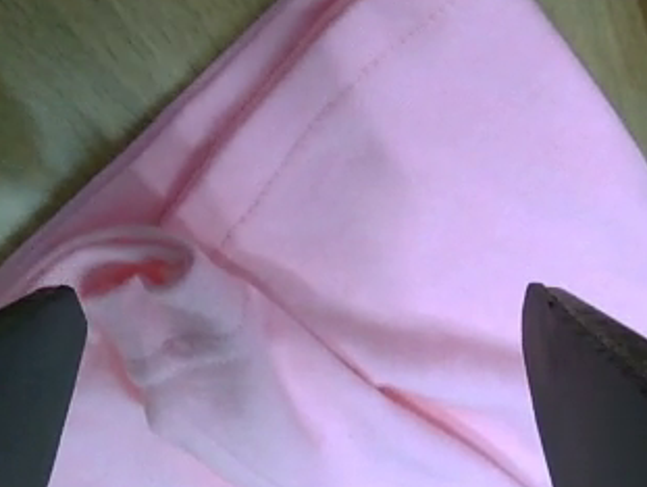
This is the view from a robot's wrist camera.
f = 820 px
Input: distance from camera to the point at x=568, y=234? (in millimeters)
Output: The point at x=568, y=234 sits about 239mm away.
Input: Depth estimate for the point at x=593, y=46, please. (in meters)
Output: About 0.207m.
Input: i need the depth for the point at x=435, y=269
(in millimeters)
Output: The camera is 225mm from the point at x=435, y=269.
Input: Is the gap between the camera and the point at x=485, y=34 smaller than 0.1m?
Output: no
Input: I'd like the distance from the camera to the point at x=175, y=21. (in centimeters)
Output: Roughly 15.7cm from the viewpoint.
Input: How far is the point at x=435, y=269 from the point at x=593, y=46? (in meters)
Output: My estimate is 0.072m.
